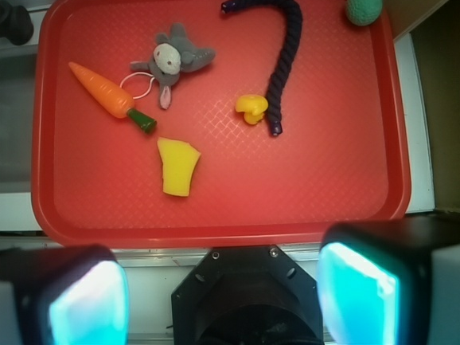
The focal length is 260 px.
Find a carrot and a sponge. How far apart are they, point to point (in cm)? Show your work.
Carrot: pixel (103, 92), depth ≈ 29.5 cm
Sponge: pixel (177, 167), depth ≈ 29.1 cm
Difference in the image plane ≈ 12.2 cm
Depth difference = 29.5 - 29.1 = 0.4 cm
Distance = √(difference in the image plane² + depth difference²) = √(12.2² + 0.4²) = 12.2 cm
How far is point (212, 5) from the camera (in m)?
0.321
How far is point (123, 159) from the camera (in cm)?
30.4
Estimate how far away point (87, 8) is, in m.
0.319
